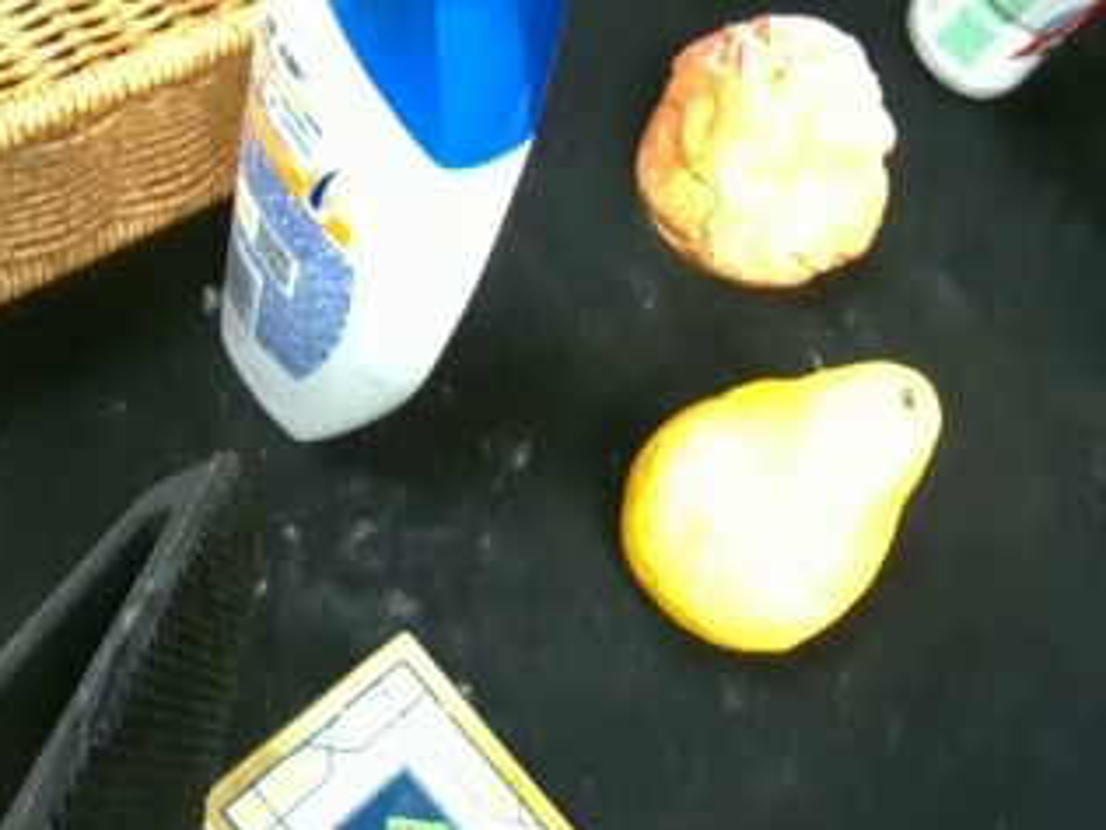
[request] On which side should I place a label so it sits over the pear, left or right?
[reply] right
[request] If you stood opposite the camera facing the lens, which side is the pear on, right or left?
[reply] left
